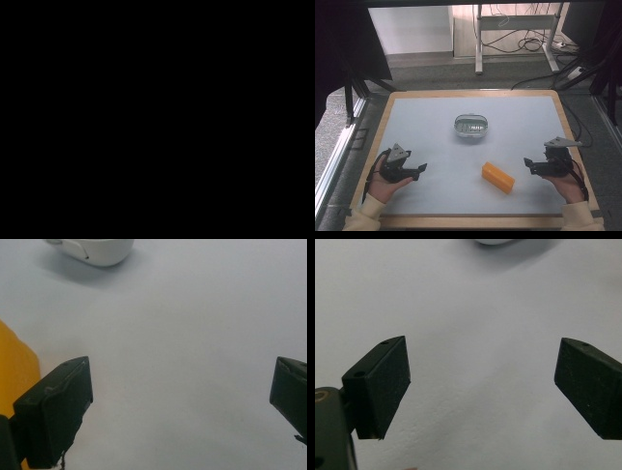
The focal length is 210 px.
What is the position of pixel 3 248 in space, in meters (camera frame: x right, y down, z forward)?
(-0.225, -0.158, 0.322)

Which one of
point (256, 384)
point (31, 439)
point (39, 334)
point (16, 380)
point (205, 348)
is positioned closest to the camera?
point (31, 439)

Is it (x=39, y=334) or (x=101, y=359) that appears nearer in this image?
(x=101, y=359)

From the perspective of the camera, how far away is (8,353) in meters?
0.158

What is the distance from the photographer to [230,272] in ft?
0.858

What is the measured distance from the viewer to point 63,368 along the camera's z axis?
3.37 inches

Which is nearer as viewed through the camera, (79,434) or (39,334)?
(79,434)

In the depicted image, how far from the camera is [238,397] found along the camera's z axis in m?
0.179

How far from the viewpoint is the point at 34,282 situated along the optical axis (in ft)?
0.908

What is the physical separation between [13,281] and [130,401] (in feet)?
0.766

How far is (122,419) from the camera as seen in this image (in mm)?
177

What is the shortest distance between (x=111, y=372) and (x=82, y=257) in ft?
0.466

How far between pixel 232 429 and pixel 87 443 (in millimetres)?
117

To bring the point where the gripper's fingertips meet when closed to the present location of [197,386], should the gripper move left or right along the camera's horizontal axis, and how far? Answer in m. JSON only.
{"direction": "right", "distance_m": 0.026}

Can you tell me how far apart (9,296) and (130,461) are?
0.811 ft

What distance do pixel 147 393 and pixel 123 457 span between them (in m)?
0.055

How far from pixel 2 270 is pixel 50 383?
1.008ft

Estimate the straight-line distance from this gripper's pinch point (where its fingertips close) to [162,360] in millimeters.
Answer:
91

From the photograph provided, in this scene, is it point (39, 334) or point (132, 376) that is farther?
point (39, 334)

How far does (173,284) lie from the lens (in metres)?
0.257

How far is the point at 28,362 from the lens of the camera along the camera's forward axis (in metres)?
0.186

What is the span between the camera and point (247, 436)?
0.532 feet

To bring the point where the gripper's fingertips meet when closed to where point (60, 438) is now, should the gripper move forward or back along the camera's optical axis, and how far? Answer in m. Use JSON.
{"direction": "back", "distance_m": 0.042}

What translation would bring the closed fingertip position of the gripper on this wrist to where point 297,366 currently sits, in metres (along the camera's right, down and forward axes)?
(0.041, -0.002, -0.035)

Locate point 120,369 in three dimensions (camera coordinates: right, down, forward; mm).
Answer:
(-31, 14, 202)

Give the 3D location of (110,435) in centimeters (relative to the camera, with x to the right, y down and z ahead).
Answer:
(-3.5, 6.6, 17.1)

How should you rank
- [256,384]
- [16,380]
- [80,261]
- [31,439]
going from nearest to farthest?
[31,439], [16,380], [256,384], [80,261]
